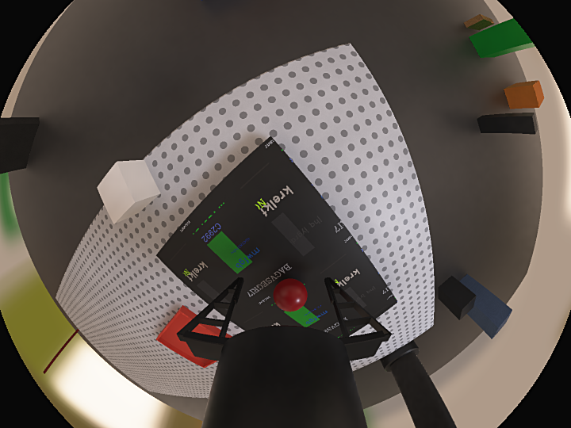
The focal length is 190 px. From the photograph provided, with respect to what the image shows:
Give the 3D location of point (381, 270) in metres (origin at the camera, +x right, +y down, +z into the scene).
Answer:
(0.121, 0.071, 0.207)

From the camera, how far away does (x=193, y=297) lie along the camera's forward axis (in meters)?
0.21

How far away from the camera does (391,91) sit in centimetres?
73.4

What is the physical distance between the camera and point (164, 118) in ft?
2.39

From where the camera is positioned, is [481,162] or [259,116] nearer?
[259,116]

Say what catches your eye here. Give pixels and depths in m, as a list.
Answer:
- ball [290, 295]: 0.149 m
- book [273, 246]: 0.167 m
- tray [182, 346]: 0.236 m
- cube [127, 189]: 0.124 m

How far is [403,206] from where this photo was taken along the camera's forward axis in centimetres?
18.5

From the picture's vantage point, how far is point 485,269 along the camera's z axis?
1155 mm

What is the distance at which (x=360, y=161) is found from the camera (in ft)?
0.56

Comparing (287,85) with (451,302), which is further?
(451,302)

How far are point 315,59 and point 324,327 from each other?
0.30m

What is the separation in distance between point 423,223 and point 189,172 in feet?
0.91

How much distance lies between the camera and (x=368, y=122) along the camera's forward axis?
16.0cm

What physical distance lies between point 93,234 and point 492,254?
9.036 feet

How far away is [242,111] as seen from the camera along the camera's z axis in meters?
0.15

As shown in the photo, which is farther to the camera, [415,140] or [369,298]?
[415,140]

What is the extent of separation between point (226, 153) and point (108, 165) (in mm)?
1225

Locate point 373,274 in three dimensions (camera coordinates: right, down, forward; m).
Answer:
(0.095, 0.066, 0.182)
